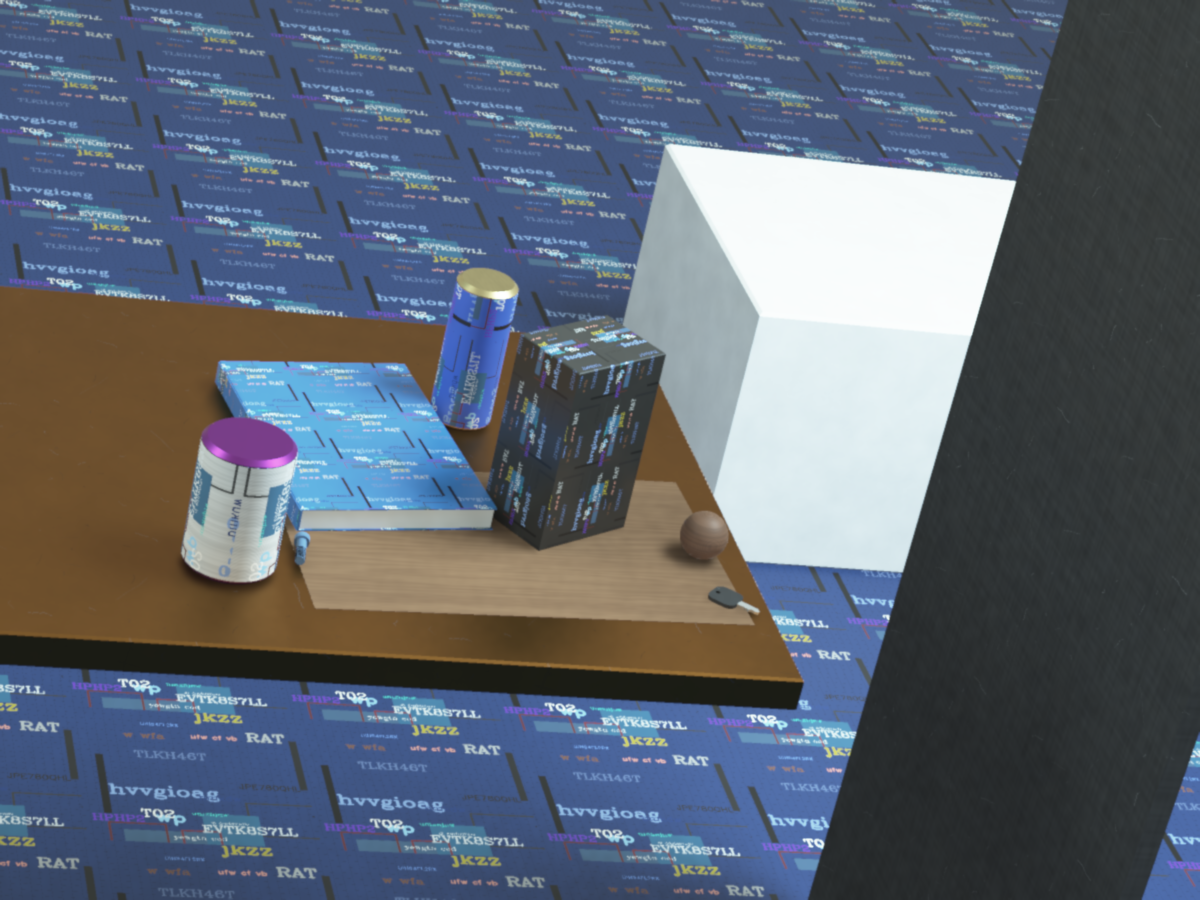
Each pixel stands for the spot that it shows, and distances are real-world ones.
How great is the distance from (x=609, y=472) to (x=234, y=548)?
34.1 centimetres

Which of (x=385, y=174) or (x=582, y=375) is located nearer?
(x=582, y=375)

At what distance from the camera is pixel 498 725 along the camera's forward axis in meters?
3.738

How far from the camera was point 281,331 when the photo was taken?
301.0cm

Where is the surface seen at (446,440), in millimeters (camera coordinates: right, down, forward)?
(-128, -8, 2850)

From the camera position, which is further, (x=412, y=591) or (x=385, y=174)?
(x=385, y=174)

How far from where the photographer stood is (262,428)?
261.0 centimetres

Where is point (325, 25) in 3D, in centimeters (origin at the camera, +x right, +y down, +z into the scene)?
(-43.9, -67.9, 546.2)

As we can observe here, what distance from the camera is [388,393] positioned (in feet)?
9.524

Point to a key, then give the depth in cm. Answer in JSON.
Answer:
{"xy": [729, 599], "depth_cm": 274.7}

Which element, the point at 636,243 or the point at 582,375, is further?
the point at 636,243

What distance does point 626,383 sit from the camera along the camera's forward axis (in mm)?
2731

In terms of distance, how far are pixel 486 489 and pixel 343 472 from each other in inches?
4.67

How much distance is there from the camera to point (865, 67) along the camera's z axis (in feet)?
19.075

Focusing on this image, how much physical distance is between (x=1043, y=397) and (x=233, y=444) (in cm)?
83.2

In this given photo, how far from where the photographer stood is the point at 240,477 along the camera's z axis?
2.565m

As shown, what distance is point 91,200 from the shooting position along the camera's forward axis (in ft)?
15.430

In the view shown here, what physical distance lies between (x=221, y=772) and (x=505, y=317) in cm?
87.0

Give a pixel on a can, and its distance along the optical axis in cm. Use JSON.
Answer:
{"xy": [474, 348], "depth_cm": 287.4}
